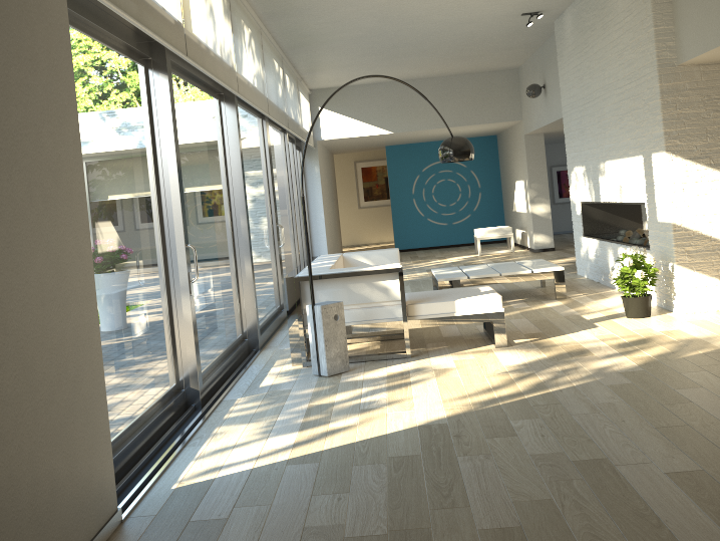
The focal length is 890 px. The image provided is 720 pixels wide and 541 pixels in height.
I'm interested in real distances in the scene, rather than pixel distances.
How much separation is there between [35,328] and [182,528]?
1.00 meters

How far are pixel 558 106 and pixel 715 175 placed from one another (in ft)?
16.0

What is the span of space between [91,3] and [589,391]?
3234mm

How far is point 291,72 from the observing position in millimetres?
11879

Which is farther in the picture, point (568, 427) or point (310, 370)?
point (310, 370)

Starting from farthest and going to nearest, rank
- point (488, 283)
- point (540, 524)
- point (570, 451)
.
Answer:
point (488, 283) → point (570, 451) → point (540, 524)

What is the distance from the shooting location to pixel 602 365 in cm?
547

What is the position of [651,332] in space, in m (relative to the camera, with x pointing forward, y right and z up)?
(6.42, 2.08, -0.44)

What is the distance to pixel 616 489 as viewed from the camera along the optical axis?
332cm

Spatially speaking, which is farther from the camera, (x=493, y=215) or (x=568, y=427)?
(x=493, y=215)

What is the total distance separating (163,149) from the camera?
527 cm

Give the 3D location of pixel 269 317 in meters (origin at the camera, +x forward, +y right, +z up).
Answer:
(8.20, -0.83, -0.43)

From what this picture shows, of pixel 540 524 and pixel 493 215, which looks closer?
pixel 540 524

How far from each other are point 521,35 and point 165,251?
7421 mm

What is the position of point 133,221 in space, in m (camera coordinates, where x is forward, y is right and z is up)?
(4.75, -1.21, 0.26)

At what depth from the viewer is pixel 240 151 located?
7132mm

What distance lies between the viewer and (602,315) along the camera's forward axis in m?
7.41

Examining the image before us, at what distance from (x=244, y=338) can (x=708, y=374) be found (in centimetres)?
366

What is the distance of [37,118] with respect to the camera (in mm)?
2929

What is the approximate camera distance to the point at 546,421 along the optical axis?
14.2 feet

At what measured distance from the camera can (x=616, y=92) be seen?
8.18 meters

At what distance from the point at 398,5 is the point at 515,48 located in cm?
403

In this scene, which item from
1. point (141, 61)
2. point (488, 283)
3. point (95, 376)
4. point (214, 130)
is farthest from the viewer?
point (488, 283)
